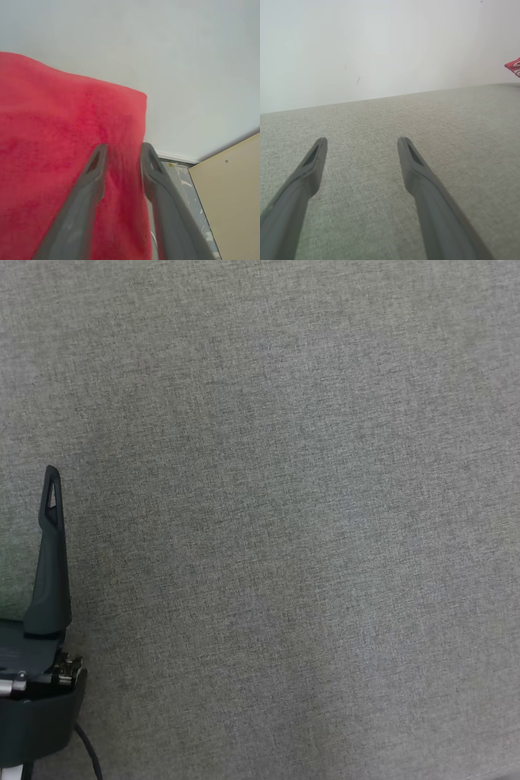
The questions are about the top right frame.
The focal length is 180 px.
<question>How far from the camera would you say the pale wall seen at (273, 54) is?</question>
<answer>Approximately 0.355 m</answer>
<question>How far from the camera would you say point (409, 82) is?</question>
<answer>Approximately 0.567 m</answer>
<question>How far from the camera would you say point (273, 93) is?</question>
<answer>Approximately 0.386 m</answer>
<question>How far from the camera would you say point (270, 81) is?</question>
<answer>Approximately 0.374 m</answer>
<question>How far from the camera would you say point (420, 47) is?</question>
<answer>Approximately 0.534 m</answer>
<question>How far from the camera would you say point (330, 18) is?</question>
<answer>Approximately 0.385 m</answer>
